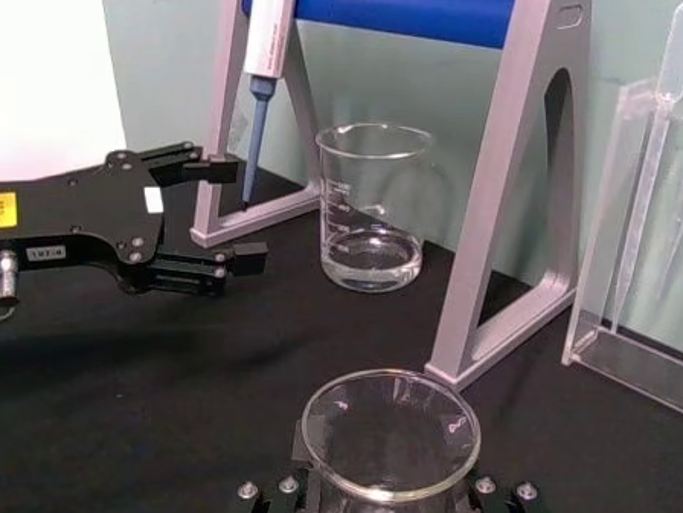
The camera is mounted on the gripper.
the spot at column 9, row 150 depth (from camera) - 96 centimeters
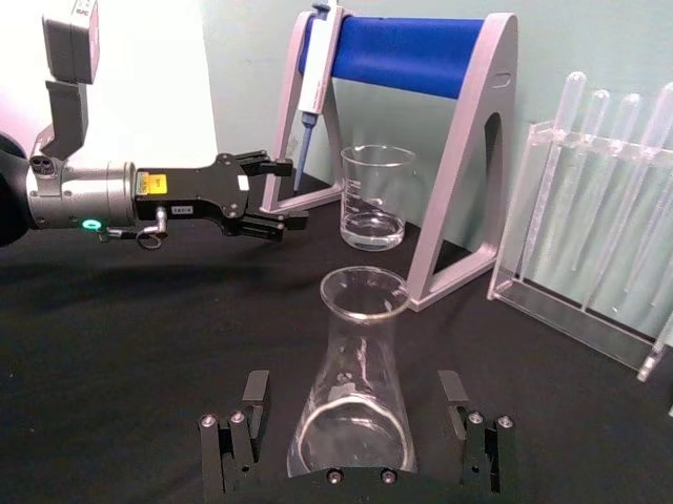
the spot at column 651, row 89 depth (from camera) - 35 centimeters
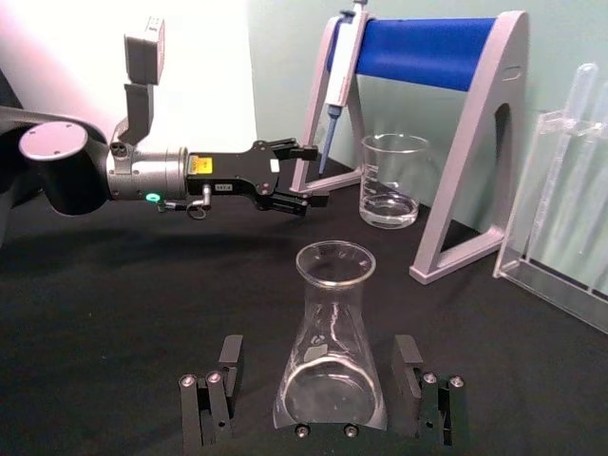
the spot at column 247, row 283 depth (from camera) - 43 centimeters
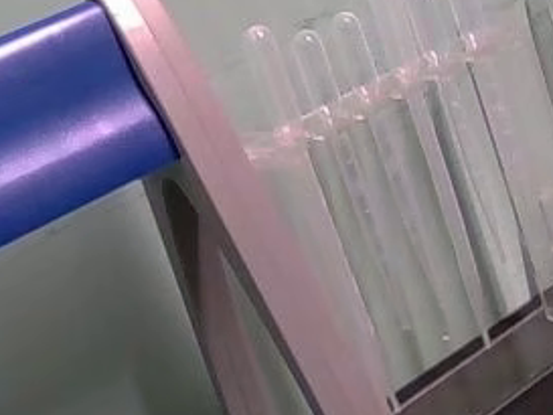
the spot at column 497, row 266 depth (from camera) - 58 centimeters
